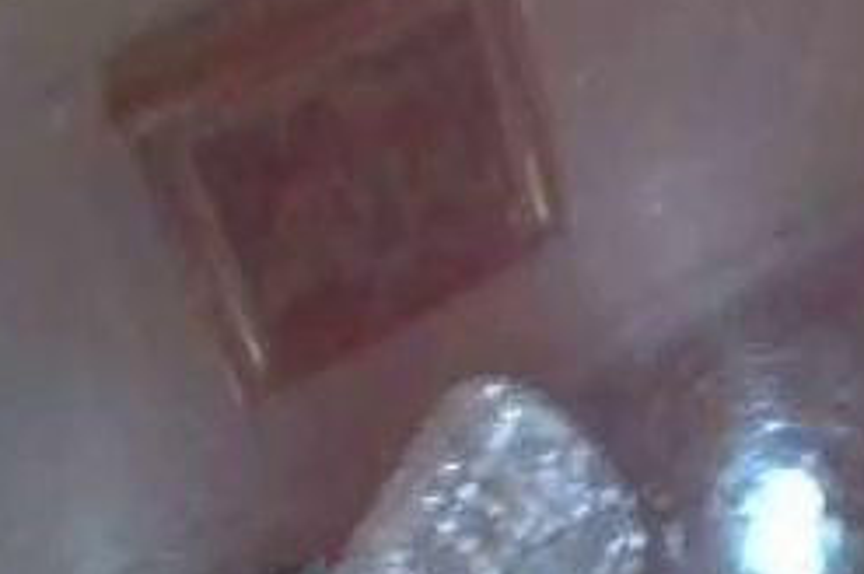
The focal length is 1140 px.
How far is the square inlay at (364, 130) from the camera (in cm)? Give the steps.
True size ≈ 15.8 cm
Opposite edges: (181, 230), (529, 42)
Size in pixels = √((529 - 181)² + (230 - 42)²) = 396 px
Depth = focal length × true size / size in pixels = 1140 × 15.8 / 396 = 45.5 cm
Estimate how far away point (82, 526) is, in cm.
39.4
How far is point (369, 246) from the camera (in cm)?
44.0
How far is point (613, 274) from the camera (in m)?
0.404
